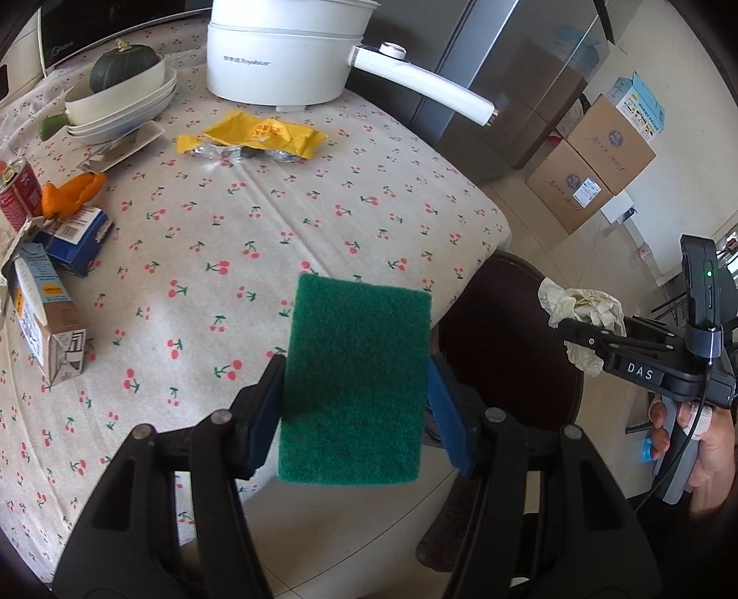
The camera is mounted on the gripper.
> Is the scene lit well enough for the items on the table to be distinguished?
Yes, the scene is lit well enough for the items on the table to be distinguished.
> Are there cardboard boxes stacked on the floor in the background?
Yes, cardboard boxes are stacked on the floor in the background.
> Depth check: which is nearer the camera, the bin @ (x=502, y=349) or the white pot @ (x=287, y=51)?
white pot
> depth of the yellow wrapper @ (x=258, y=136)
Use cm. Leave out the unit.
25
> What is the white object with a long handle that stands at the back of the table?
It is a white cooking pot.
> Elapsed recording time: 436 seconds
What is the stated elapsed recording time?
The stated elapsed recording time is 436 seconds.
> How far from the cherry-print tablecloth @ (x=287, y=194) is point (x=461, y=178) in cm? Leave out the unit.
24
